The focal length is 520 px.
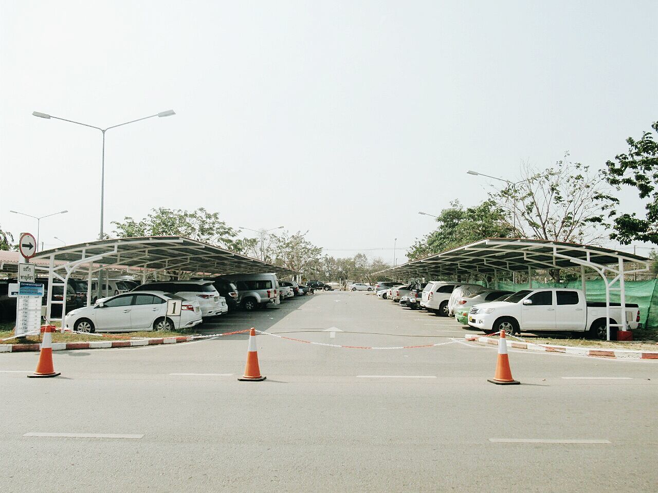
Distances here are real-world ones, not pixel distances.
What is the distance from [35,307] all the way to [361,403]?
11143mm

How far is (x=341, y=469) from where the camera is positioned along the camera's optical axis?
4.74m

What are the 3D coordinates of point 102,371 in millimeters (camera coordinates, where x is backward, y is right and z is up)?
(-10109, -4441, -2455)

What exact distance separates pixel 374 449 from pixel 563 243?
491 inches

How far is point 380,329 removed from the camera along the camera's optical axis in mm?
19406

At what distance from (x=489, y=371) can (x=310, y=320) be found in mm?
13136

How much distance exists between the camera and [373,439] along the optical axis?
562cm

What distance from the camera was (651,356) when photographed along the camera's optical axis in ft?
42.1

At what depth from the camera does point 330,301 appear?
43.2 meters

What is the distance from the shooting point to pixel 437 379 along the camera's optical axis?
934 centimetres

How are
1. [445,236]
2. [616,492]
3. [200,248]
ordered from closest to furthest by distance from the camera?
[616,492], [200,248], [445,236]

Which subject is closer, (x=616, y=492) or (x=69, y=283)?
(x=616, y=492)

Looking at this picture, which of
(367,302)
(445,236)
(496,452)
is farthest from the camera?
(445,236)

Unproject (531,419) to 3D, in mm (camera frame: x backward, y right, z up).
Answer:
(-6480, 2549, -2181)

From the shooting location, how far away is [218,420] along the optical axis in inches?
251

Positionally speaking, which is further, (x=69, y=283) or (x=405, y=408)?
(x=69, y=283)

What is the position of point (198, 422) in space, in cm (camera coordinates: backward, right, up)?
(-625, -158, -214)

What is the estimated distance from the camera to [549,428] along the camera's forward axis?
610 cm

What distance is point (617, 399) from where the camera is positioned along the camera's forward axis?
25.3 ft

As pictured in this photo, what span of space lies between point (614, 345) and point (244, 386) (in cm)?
1101

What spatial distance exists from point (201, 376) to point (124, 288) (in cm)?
2521

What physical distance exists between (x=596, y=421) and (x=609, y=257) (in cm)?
1274

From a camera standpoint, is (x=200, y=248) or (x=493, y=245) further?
(x=200, y=248)
